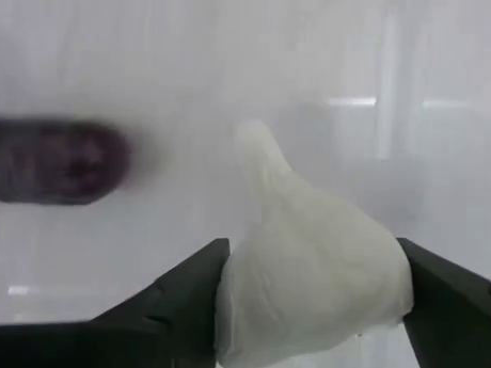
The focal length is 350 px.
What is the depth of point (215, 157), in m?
0.161
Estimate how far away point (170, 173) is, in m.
0.164
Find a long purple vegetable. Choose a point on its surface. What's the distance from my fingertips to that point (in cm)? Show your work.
Where the fingertips would meet: pixel (312, 253), depth ≈ 10.9 cm
Long purple vegetable: pixel (14, 160), depth ≈ 13.0 cm
Ahead = object depth - fingertip depth = 13.0 - 10.9 = 2.1 cm
Right of the fingertips ≈ -11.0 cm
Down from the fingertips ≈ -3.1 cm
Total distance = sqrt(ahead^2 + right^2 + down^2) = sqrt(2.1^2 + (-11.0)^2 + (-3.1)^2) = 11.6 cm
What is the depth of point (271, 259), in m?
0.083
